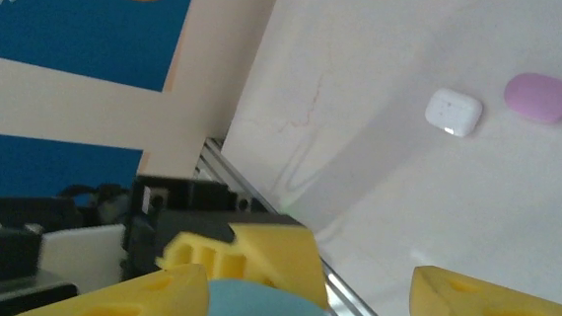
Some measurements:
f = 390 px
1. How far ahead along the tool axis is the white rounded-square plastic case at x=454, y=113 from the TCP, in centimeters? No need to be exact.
32 centimeters
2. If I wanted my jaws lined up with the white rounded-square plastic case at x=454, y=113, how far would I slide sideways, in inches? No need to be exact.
6 inches to the right
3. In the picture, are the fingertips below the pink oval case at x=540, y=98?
yes
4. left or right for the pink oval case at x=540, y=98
right
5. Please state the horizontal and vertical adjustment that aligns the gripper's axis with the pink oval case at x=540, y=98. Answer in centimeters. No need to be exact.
21 centimeters to the right / 5 centimeters down
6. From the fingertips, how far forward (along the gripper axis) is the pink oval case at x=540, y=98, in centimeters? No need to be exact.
27 centimeters
